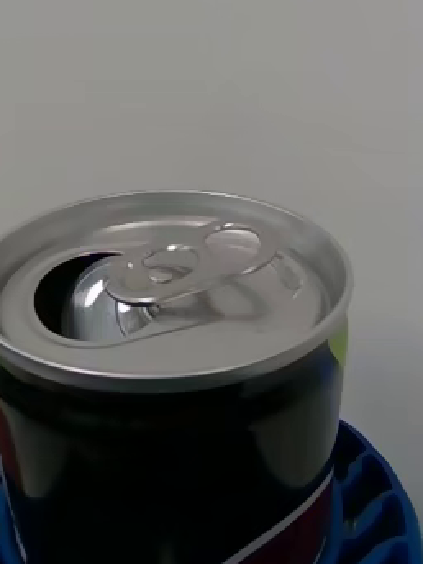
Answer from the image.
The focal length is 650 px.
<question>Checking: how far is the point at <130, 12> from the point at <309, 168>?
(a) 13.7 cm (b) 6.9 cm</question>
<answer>b</answer>
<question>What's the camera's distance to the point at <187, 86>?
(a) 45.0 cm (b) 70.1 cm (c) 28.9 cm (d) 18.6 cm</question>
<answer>d</answer>
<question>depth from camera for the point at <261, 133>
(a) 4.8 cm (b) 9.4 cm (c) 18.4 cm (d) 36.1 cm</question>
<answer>c</answer>
